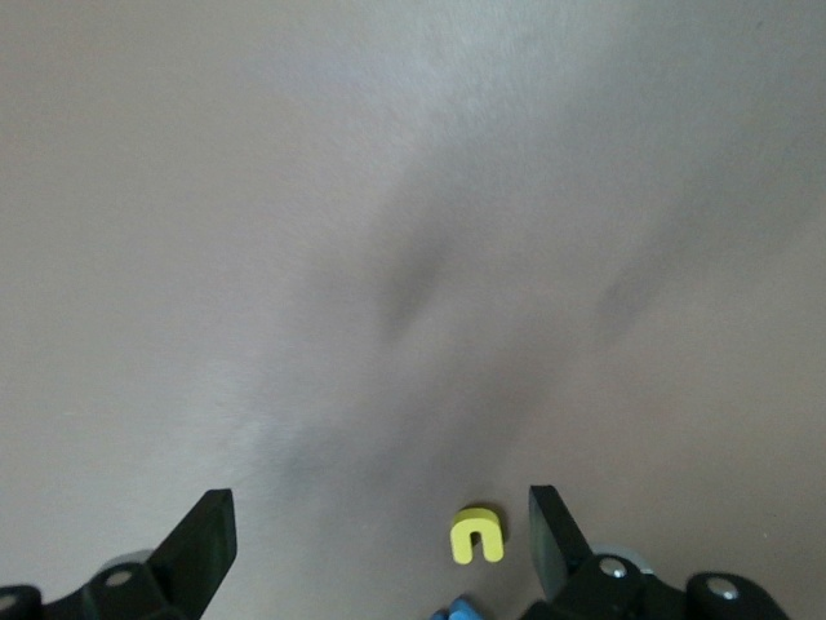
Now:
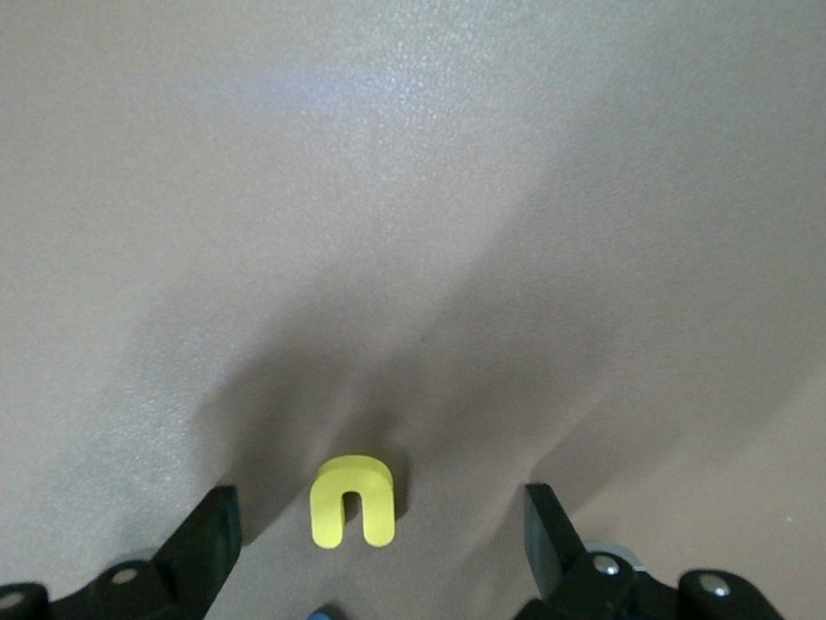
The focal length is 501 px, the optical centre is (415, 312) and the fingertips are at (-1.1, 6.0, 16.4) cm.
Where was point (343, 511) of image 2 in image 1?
[471, 542]
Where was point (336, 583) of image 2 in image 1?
[469, 582]
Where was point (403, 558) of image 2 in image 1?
[509, 567]
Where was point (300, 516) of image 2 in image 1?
[444, 545]
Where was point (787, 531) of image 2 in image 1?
[765, 543]
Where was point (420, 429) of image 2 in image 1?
[512, 490]
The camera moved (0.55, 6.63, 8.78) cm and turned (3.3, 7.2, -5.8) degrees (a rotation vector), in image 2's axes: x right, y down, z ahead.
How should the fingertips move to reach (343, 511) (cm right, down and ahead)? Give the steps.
In image 1: (471, 542)
Lens distortion: small
Without the rotation = (471, 542) rotated by (-3.3, -7.2, 5.8) degrees = (383, 579)
Parallax in y = 579 - 511 = 68 px
Pixels from centre = 579 - 312 = 267 px
Depth = (focal length · move down - pixels from centre · move ahead) / parallax = (501 · 6.63 - 267 · 8.78) / 68 = (3321.63 - 2344.26) / 68 = 977.37 / 68 = 14.4 cm
Right of the camera = (x - centre x) · depth / focal length = (343 - 415) · 14.4 / 501 = -2.1 cm
Down from the camera = (y - centre y) · depth / focal length = (511 - 312) · 14.4 / 501 = 5.7 cm
Offset = (right, down, depth) - fingertips = (-2.1, 5.7, 14.4) - (-1.1, 6.0, 16.4) = (-1.0, -0.3, -2.0) cm
Between the fingers? yes
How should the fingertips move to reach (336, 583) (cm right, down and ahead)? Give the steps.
In image 1: (469, 582)
Lens distortion: small
Without the rotation = (469, 582) rotated by (-3.3, -7.2, 5.8) degrees = (377, 621)
Parallax in x = 377 - 336 = 41 px
Pixels from centre = 377 - 415 = -38 px
Depth = (focal length · move right - pixels from centre · move ahead) / parallax = (501 · 0.55 - (-38) · 8.78) / 41 = (275.55 - (-333.64)) / 41 = 609.19 / 41 = 14.9 cm
Right of the camera = (x - centre x) · depth / focal length = (336 - 415) · 14.9 / 501 = -2.3 cm
Down from the camera = (y - centre y) · depth / focal length = (583 - 312) · 14.9 / 501 = 8.1 cm
Offset = (right, down, depth) - fingertips = (-2.3, 8.1, 14.9) - (-1.1, 6.0, 16.4) = (-1.2, 2.1, -1.5) cm
Between the fingers? no
